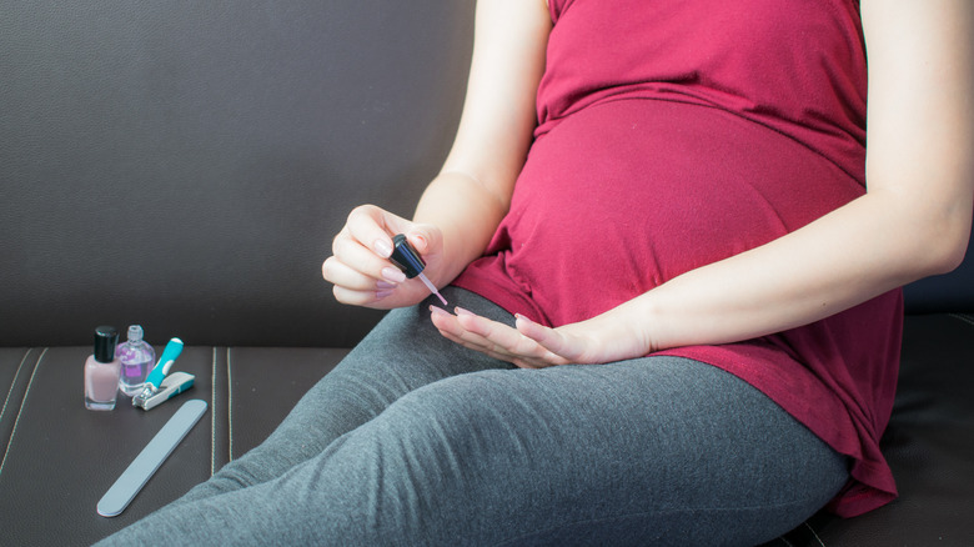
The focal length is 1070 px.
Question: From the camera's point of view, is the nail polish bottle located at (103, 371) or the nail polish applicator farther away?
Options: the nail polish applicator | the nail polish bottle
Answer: the nail polish bottle

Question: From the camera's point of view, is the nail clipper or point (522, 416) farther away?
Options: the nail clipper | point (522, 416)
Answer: the nail clipper

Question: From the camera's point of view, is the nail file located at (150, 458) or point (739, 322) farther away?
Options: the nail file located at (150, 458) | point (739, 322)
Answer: the nail file located at (150, 458)

